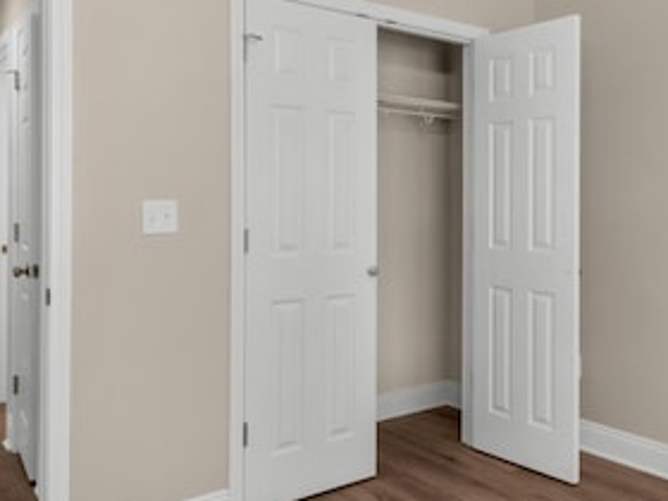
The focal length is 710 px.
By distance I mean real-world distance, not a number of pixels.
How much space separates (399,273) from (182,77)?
73.5 inches

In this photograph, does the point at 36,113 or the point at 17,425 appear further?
the point at 17,425

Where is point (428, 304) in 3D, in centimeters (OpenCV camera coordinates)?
(59, 32, 429)

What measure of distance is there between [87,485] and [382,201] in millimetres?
2073

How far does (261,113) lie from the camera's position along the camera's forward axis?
3.01 meters

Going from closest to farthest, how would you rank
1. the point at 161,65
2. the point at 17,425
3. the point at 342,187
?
the point at 161,65 → the point at 342,187 → the point at 17,425

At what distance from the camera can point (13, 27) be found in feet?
12.6

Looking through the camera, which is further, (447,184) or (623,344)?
(447,184)

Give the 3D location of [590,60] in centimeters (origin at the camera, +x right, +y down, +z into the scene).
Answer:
(133, -98, 343)

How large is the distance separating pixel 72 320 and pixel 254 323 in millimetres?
700

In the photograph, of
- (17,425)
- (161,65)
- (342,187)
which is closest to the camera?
(161,65)

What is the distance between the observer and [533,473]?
334cm

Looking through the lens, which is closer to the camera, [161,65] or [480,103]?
[161,65]

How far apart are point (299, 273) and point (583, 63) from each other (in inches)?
71.4

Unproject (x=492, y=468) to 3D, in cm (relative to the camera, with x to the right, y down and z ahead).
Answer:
(78, 104, 343)

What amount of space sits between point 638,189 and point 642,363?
84cm

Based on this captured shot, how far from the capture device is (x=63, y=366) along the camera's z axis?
2.65 meters

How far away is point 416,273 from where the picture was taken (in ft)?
13.9

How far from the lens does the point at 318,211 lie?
3.20 metres

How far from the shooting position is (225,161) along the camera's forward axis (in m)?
2.91

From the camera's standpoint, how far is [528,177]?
129 inches

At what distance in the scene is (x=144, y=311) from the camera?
2.79 m

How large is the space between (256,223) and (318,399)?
0.84m
